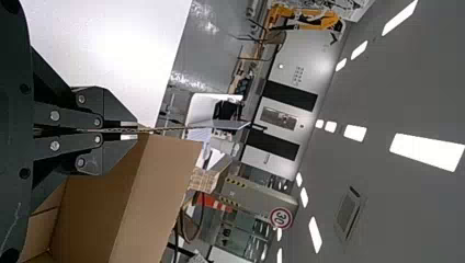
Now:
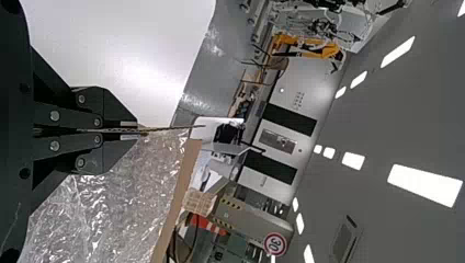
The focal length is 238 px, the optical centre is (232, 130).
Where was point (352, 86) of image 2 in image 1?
[353, 57]
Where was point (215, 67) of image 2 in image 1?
[211, 44]
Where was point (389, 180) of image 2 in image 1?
[392, 149]
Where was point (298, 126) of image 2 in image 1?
[299, 102]
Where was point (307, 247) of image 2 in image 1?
[312, 219]
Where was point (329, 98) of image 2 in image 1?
[329, 71]
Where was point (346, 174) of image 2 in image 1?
[347, 147]
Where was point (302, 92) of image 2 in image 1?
[301, 67]
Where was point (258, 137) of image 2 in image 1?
[259, 115]
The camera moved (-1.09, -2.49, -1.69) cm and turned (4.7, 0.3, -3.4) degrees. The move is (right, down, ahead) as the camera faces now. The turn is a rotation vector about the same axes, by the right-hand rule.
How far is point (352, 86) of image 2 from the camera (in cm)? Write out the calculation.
Match in image 1: (353, 57)
Lens distortion: small
With the camera's turn undone = (353, 57) rotated by (-4.7, -0.3, 3.4) degrees = (352, 85)
Disparity in y = 85 - 86 = -1 px, too small to triangulate
Estimated depth ≈ 778.4 cm
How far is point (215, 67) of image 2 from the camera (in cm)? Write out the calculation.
Match in image 1: (211, 44)
Lens distortion: small
With the camera's turn undone = (211, 44) rotated by (-4.7, -0.3, 3.4) degrees = (215, 64)
Disparity in y = 64 - 67 = -3 px, too small to triangulate
Estimated depth ≈ 318.8 cm
